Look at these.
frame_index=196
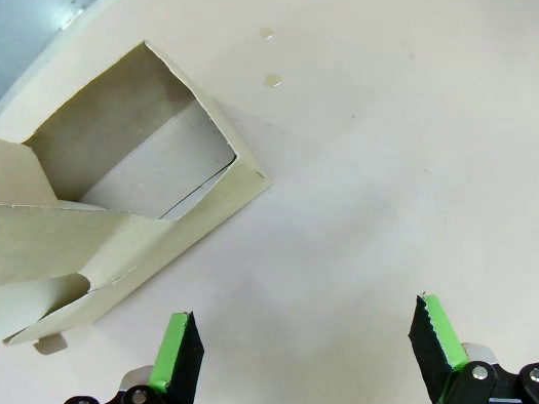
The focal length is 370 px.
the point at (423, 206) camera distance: 22.7cm.
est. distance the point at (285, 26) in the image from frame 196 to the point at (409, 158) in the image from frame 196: 13.4cm.
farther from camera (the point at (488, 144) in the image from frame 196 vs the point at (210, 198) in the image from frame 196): The point at (488, 144) in the image from frame 196.
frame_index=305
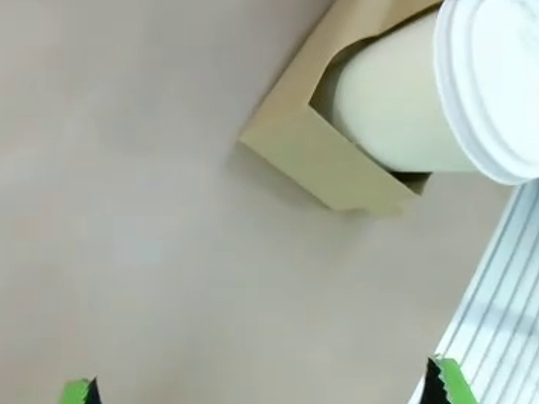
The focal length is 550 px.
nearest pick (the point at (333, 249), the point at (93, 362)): The point at (93, 362).
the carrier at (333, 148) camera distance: 28.8cm.
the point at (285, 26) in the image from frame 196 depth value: 25.9cm.
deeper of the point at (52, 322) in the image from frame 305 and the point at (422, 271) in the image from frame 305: The point at (422, 271) in the image from frame 305.
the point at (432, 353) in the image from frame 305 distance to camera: 39.9cm.
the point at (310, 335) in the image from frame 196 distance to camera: 23.1cm.
